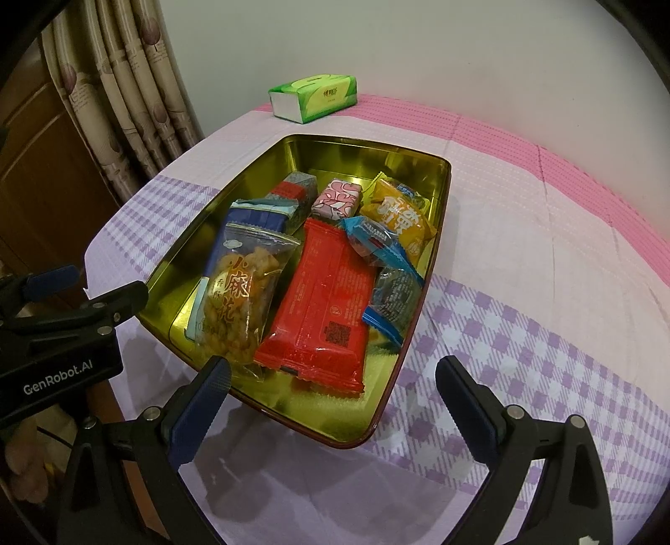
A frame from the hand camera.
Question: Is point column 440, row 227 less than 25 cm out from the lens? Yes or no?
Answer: Yes.

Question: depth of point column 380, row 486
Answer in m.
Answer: 0.119 m.

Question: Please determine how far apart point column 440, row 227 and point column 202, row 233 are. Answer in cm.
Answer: 18.0 cm.

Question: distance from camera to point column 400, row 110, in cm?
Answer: 37.8 cm.

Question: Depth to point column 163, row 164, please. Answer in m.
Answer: 0.752 m.

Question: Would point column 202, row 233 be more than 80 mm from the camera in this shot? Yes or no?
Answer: Yes.

